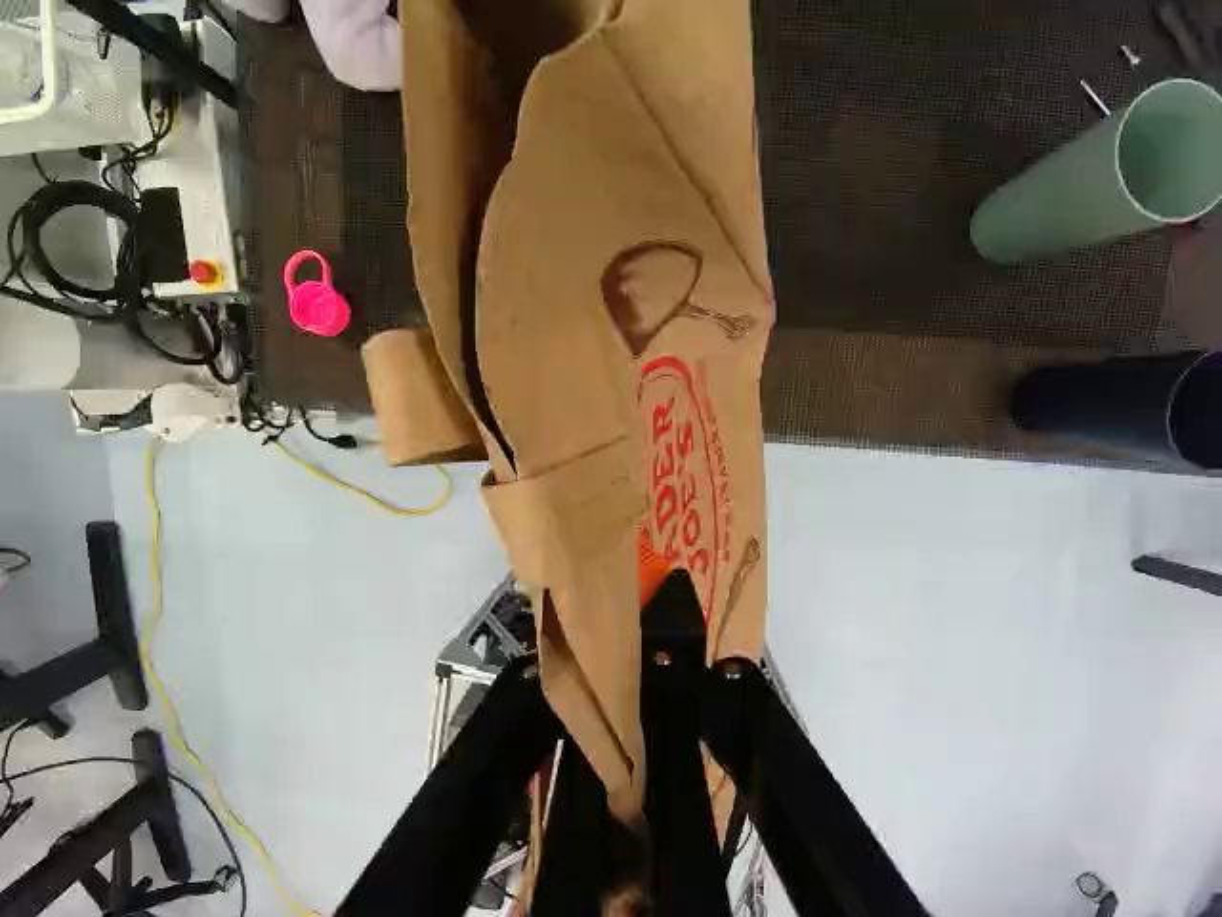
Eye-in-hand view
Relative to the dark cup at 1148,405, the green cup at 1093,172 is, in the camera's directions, 7.0 cm left, 15.6 cm up and 3.0 cm back.
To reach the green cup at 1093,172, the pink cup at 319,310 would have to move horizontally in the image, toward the right.
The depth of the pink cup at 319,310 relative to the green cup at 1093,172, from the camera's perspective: farther.
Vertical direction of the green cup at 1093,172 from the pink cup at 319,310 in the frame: up
